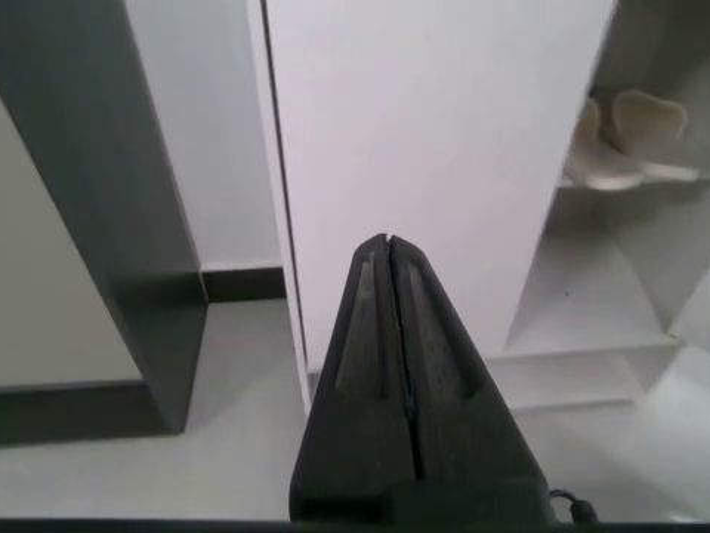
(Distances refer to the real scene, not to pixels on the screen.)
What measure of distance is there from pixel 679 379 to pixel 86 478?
87.5 centimetres

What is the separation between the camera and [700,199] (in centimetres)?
56.8

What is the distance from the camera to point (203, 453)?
659 millimetres

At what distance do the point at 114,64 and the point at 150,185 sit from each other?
0.153m

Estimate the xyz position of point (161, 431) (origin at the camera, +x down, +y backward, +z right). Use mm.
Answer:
(235, -673, -275)

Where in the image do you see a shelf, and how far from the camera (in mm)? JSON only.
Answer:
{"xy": [706, 166], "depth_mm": 523}

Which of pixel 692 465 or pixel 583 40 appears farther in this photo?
pixel 692 465

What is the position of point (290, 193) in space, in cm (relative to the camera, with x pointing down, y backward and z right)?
(-6.6, -43.4, -5.9)

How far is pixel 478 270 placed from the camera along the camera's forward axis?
0.508 metres

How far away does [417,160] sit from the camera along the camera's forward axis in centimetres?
41.7

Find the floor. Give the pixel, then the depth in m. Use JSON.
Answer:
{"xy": [99, 474], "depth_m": 0.634}

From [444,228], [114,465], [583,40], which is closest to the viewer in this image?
[583,40]

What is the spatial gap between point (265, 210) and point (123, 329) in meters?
0.307

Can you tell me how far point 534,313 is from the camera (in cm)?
65.6

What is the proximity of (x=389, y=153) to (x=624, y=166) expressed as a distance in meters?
0.270

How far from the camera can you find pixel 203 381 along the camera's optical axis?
756 mm

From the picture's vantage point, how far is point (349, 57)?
1.168ft

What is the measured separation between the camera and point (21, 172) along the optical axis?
39.2 centimetres

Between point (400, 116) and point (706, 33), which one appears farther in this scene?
point (706, 33)
